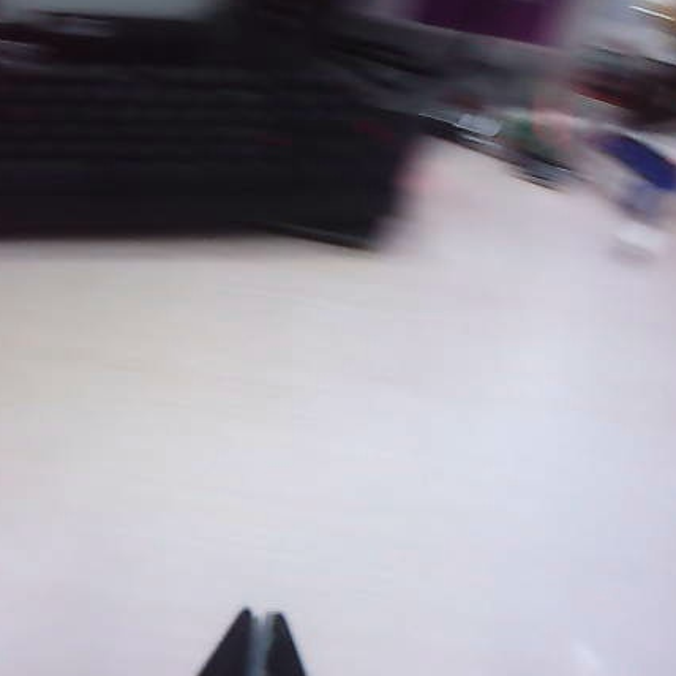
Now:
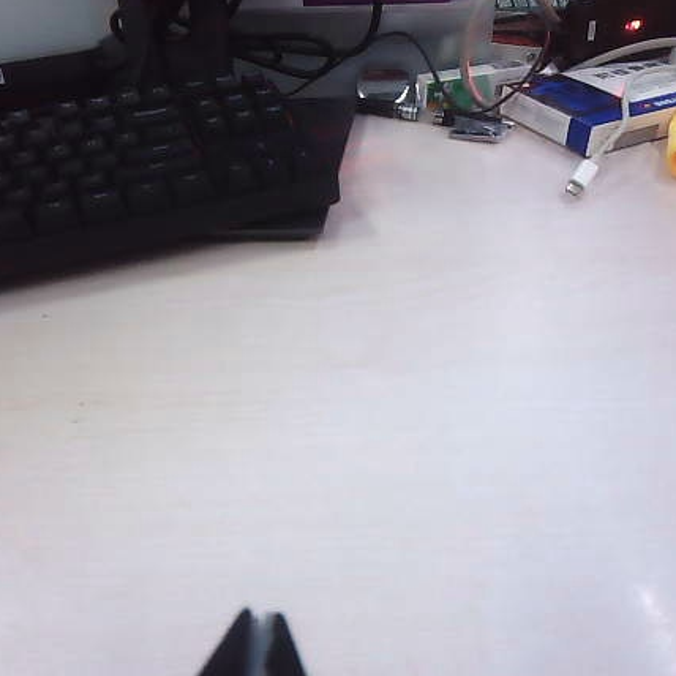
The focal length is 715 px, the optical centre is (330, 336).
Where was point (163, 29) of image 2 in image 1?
[252, 12]
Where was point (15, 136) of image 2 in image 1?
[91, 89]
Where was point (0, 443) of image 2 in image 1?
[26, 389]
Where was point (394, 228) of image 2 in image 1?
[442, 253]
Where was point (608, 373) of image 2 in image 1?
[633, 441]
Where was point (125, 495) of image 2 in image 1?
[141, 466]
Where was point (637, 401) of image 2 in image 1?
[657, 475]
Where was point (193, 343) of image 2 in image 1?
[229, 328]
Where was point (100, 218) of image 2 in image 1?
[160, 187]
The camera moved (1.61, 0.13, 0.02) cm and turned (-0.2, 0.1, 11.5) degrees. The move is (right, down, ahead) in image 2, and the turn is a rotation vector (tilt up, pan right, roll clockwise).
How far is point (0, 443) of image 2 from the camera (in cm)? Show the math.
Same point in image 1: (26, 389)
Lens distortion: small
Corrected for the turn = (26, 389) rotated by (0.2, -0.1, -11.5) degrees = (41, 446)
Parallax in x = 41 - 0 = 41 px
Pixels from centre = 41 - 330 = -289 px
Depth = (focal length * move right - pixels from centre * move ahead) / parallax = (715 * 1.61 - (-289) * 0.02) / 41 = (1151.15 - (-5.78)) / 41 = 1156.93 / 41 = 28.2 cm
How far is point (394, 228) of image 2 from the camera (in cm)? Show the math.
Same point in image 1: (442, 253)
Lens distortion: small
Corrected for the turn = (442, 253) rotated by (0.2, -0.1, -11.5) degrees = (422, 230)
Parallax in x = 422 - 394 = 28 px
Pixels from centre = 422 - 330 = 92 px
Depth = (focal length * move right - pixels from centre * move ahead) / parallax = (715 * 1.61 - 92 * 0.02) / 28 = (1151.15 - 1.84) / 28 = 1149.31 / 28 = 41.0 cm
